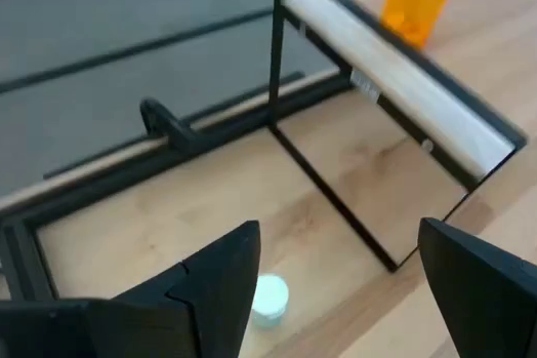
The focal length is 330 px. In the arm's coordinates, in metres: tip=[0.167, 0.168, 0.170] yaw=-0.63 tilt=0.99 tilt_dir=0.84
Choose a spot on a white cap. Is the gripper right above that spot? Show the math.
White cap: at (272, 291)
Going straight down, the gripper lands at: (289, 340)
Gap right in the picture: about -0.017 m
Gap up in the picture: about 0.017 m
Picture right, in the arm's axes = (cos(yaw), sin(yaw)) = (cos(-0.63), sin(-0.63)) = (0.808, -0.589)
Picture up, in the arm's axes = (-sin(yaw), cos(yaw)) = (0.589, 0.808)
Move = gap right * picture right + gap up * picture up = -0.017 * (0.808, -0.589) + 0.017 * (0.589, 0.808) = (-0.004, 0.024) m
Goal = tip + move = (0.167, 0.168) + (-0.004, 0.024) = (0.163, 0.192) m
Length of the move = sqrt((-0.004)^2 + 0.024^2) = 0.024 m
Lined up (within 0.02 m)? 0.024 >= 0.02, so no
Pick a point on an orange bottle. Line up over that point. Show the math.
Orange bottle: at (411, 20)
Going straight down, the gripper lands at: (289, 340)
Gap right in the picture: about 0.063 m
Gap up in the picture: about 0.171 m
Picture right, in the arm's axes = (cos(yaw), sin(yaw)) = (cos(-0.63), sin(-0.63)) = (0.808, -0.589)
Picture up, in the arm's axes = (-sin(yaw), cos(yaw)) = (0.589, 0.808)
Move = gap right * picture right + gap up * picture up = 0.063 * (0.808, -0.589) + 0.171 * (0.589, 0.808) = (0.152, 0.101) m
Goal = tip + move = (0.167, 0.168) + (0.152, 0.101) = (0.319, 0.269) m
Length of the move = sqrt(0.152^2 + 0.101^2) = 0.182 m
Lined up before moving (within 0.02 m)? 0.182 >= 0.02, so no
